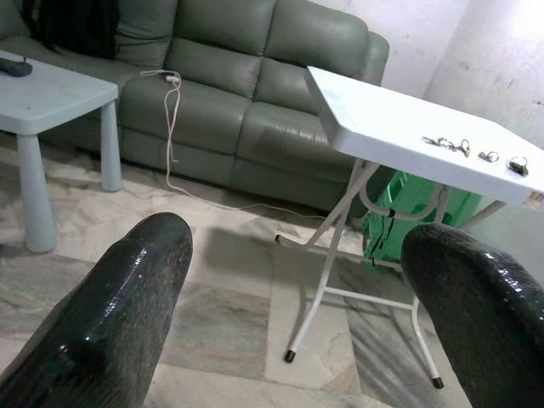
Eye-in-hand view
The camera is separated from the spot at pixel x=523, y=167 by 68 cm.
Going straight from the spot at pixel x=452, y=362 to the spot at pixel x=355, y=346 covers 112 cm.
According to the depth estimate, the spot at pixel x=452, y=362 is 8 cm from the camera.
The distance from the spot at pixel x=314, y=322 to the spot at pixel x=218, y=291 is 33 cm.
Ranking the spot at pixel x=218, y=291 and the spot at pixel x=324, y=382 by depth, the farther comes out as the spot at pixel x=218, y=291.
